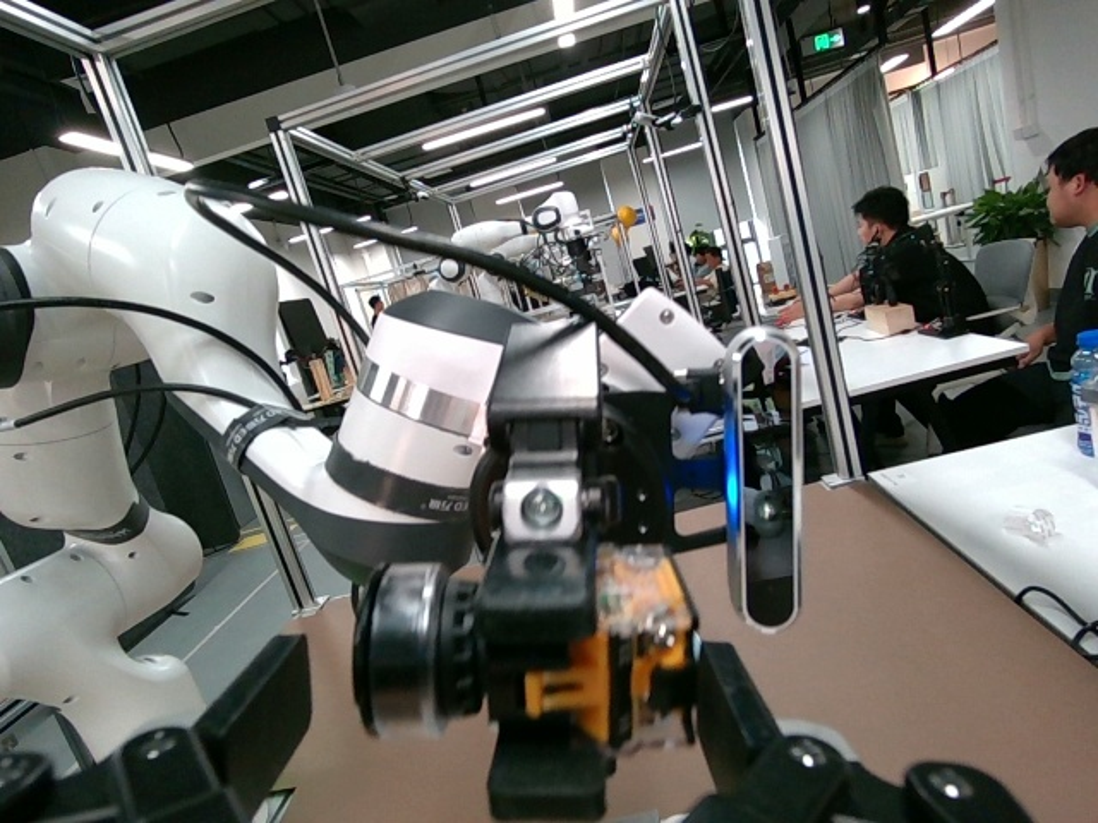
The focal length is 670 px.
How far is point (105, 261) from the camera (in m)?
0.391
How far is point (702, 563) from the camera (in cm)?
112.9
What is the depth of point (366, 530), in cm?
28.4
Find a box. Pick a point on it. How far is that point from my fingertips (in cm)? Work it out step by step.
Where the fingertips would meet: pixel (509, 655), depth ≈ 16.4 cm
Box: pixel (886, 321), depth ≈ 254.9 cm
Forward = object depth − fingertip depth = 254.9 − 16.4 = 238.5 cm
Right of the fingertips ≈ 129.6 cm
Down from the fingertips ≈ -41.8 cm
Total distance = √(forward² + right² + down²) = √(238.5² + 129.6² + (-41.8)²) = 274.6 cm
